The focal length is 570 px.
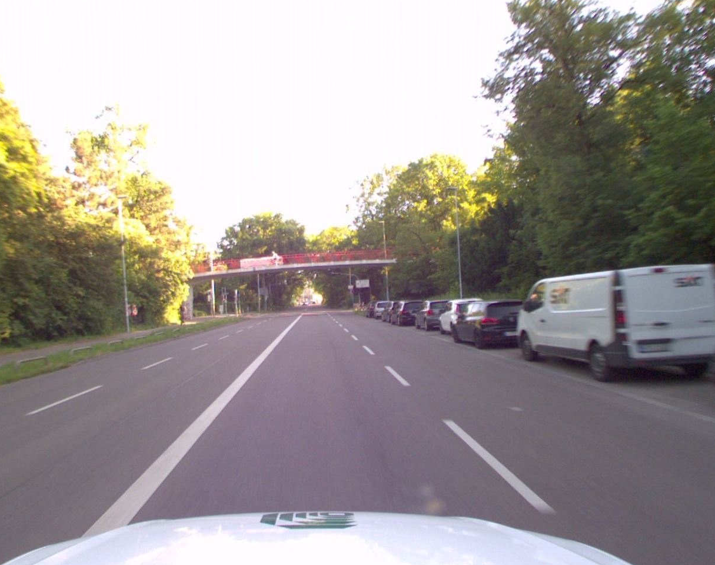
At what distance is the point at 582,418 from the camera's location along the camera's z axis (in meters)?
7.43

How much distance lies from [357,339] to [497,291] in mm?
14974

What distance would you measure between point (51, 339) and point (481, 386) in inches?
927

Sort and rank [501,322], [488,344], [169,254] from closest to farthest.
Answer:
[501,322], [488,344], [169,254]

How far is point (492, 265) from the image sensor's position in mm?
35060

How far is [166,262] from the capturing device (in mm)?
48965

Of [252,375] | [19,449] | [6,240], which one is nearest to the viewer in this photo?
[19,449]

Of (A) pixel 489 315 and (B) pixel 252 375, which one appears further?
(A) pixel 489 315

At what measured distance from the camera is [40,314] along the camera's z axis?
75.4 ft

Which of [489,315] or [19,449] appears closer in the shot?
[19,449]

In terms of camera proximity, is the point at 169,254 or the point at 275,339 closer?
the point at 275,339

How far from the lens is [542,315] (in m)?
13.0

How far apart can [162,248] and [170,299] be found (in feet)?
17.1

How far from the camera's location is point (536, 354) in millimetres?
13891

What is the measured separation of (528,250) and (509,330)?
54.2 feet

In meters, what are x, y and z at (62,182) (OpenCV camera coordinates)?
(-18.73, -6.27, 34.45)

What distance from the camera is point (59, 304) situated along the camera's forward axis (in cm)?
2584

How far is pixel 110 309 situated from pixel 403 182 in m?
50.4

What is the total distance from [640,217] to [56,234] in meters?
24.8

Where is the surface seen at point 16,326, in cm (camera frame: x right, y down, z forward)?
(-1393, 179, 2184)

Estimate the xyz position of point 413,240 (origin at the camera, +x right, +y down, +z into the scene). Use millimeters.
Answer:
(5096, -3939, 55548)

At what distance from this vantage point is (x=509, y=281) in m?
32.4

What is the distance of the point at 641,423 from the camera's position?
7.10 m
